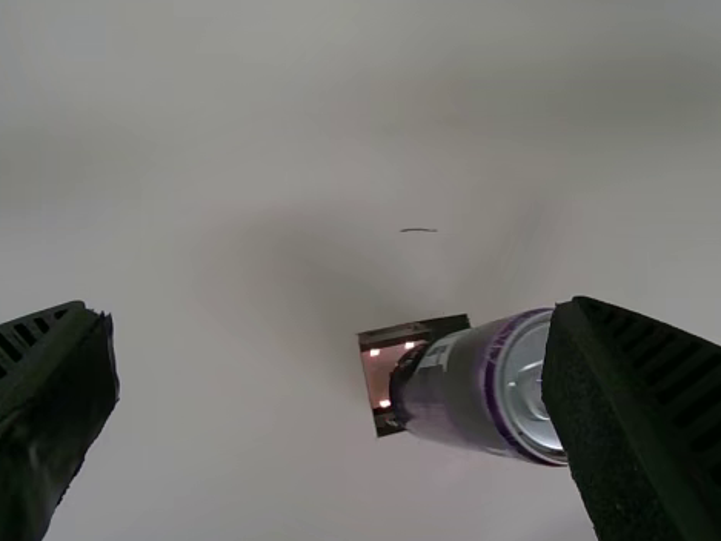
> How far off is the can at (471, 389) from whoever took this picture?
Seen from the camera, the can at (471, 389) lies at a depth of 0.226 m.
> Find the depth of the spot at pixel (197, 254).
The distance from the camera to the spot at pixel (197, 254) is 0.344 m.
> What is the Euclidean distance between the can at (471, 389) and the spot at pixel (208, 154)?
As the crow flies, the can at (471, 389) to the spot at pixel (208, 154) is 0.218 m.
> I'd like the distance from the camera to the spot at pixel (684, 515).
From the lens, the spot at pixel (684, 515) is about 0.068 m away.
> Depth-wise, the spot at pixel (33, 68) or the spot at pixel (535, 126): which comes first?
Comparing the spot at pixel (33, 68) and the spot at pixel (535, 126), the smaller distance from the camera belongs to the spot at pixel (33, 68).
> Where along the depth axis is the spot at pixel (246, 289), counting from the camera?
The range from the camera to the spot at pixel (246, 289) is 0.346 m.
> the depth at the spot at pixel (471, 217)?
The distance from the camera to the spot at pixel (471, 217) is 0.385 m.
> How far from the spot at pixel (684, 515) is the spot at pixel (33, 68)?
In the real scene, the spot at pixel (33, 68) and the spot at pixel (684, 515) are separated by 0.385 m, point to point.
